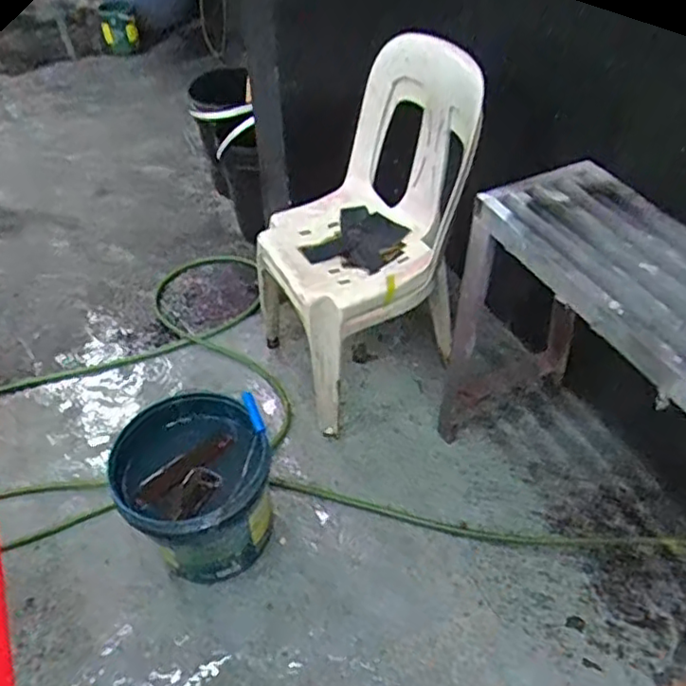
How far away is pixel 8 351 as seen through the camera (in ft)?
6.666

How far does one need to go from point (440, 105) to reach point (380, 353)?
2.293ft

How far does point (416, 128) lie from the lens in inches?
62.35

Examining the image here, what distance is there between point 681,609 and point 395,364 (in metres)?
0.905

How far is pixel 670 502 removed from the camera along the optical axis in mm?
1507

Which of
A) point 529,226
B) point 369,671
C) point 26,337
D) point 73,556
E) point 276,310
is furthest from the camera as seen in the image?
point 26,337

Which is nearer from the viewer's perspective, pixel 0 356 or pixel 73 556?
pixel 73 556

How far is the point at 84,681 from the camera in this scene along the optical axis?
1.307 metres

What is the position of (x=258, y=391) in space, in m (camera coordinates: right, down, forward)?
(-0.227, 0.131, 1.737)

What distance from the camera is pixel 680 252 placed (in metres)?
1.123

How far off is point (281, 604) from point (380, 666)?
23.5 centimetres

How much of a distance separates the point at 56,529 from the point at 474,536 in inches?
38.02

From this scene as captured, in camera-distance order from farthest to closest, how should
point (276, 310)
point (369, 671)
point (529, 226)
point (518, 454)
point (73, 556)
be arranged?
1. point (276, 310)
2. point (518, 454)
3. point (73, 556)
4. point (369, 671)
5. point (529, 226)

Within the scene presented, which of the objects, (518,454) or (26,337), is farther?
(26,337)

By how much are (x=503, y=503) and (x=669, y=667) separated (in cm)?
45.1

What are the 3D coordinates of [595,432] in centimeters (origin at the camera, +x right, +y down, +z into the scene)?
(64.6, 22.9, 166.1)

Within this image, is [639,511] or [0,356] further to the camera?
[0,356]

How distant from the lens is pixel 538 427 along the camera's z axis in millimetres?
1677

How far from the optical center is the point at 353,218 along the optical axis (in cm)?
167.0

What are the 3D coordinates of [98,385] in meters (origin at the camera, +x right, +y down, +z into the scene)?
(-0.720, 0.124, 1.906)

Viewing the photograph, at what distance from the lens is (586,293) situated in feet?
3.358

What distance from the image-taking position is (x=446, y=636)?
1324 millimetres

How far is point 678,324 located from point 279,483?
3.279 feet
